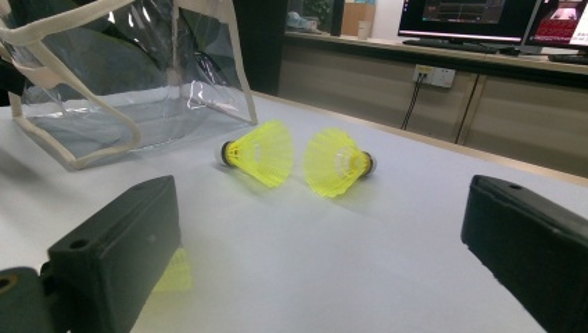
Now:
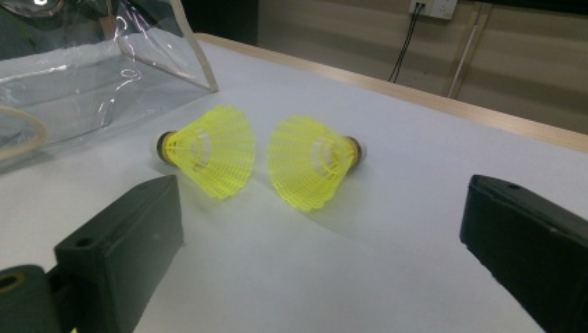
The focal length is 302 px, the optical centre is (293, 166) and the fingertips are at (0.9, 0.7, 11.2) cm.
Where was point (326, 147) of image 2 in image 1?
[346, 159]
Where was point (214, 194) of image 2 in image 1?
[264, 184]
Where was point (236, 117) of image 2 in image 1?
[282, 131]
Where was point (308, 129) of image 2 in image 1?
[334, 141]
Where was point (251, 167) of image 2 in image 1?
[289, 170]
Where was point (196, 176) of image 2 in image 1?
[251, 170]
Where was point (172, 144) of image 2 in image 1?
[234, 149]
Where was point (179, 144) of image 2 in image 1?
[238, 150]
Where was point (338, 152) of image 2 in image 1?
[355, 163]
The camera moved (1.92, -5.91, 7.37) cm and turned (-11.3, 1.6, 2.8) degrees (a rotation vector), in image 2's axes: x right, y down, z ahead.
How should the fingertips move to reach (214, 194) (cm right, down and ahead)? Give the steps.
Match in image 1: (264, 184)
Lens distortion: small
Without the rotation = (264, 184) rotated by (11.3, -1.6, -2.8) degrees = (255, 126)
Disparity in y = 126 - 194 = -68 px
Pixels from centre = 126 - 166 = -40 px
Depth = (focal length * move down - pixels from centre * move ahead) / disparity = (302 * (-5.91) - (-40) * 7.37) / (-68) = (-1784.82 - (-294.8)) / (-68) = -1490.02 / (-68) = 21.9 cm
Right of the camera = (x - centre x) * depth / focal length = (214 - 293) * 21.9 / 302 = -5.7 cm
Down from the camera = (y - centre y) * depth / focal length = (194 - 166) * 21.9 / 302 = 2.0 cm
Offset = (right, down, depth) - fingertips = (-5.7, 2.0, 21.9) - (0.9, 0.7, 11.2) = (-6.6, 1.3, 10.7) cm
Between the fingers? no
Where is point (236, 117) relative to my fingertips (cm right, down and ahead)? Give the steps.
Match in image 1: (282, 131)
Lens distortion: small
Without the rotation = (282, 131) rotated by (11.3, -1.6, -2.8) degrees = (270, 69)
Disparity in y = 69 - 117 = -48 px
Pixels from centre = 69 - 166 = -97 px
Depth = (focal length * move down - pixels from centre * move ahead) / disparity = (302 * (-5.91) - (-97) * 7.37) / (-48) = (-1784.82 - (-714.89)) / (-48) = -1069.93 / (-48) = 22.3 cm
Right of the camera = (x - centre x) * depth / focal length = (236 - 293) * 22.3 / 302 = -4.2 cm
Down from the camera = (y - centre y) * depth / focal length = (117 - 166) * 22.3 / 302 = -3.6 cm
Offset = (right, down, depth) - fingertips = (-4.2, -3.6, 22.3) - (0.9, 0.7, 11.2) = (-5.1, -4.3, 11.1) cm
Between the fingers? no
